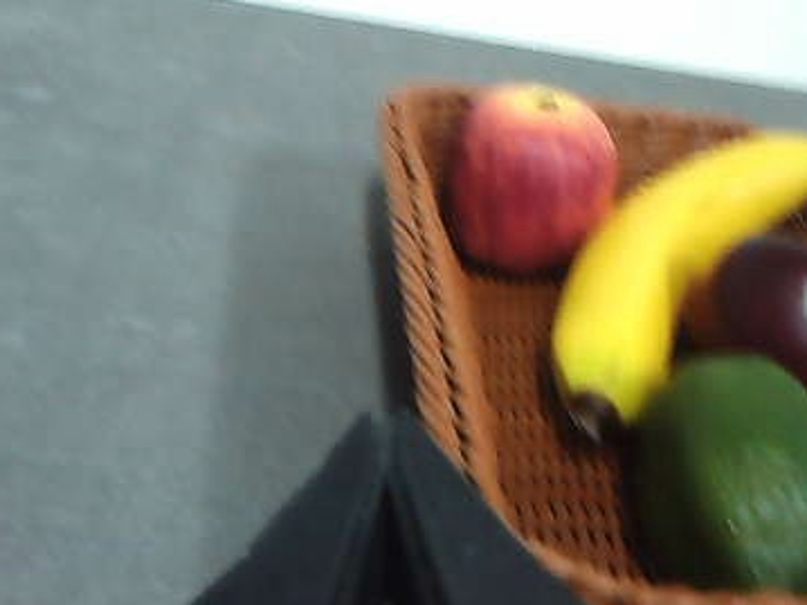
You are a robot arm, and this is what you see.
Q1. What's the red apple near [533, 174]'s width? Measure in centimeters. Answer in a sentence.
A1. Edge to edge, the red apple near [533, 174] spans 6.7 cm.

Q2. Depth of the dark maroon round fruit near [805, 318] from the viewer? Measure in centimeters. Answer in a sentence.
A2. Along the camera's viewing axis, the dark maroon round fruit near [805, 318] is 33.5 cm out.

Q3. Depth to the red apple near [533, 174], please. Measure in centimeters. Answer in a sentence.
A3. The red apple near [533, 174] is at a depth of 39.7 cm.

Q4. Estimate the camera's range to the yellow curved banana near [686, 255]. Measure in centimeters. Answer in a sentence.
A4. The z-distance from the camera to the yellow curved banana near [686, 255] is 39.0 cm.

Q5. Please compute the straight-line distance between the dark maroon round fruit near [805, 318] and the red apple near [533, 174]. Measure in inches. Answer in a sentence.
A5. The dark maroon round fruit near [805, 318] and the red apple near [533, 174] sit about 4.4 in from each other.

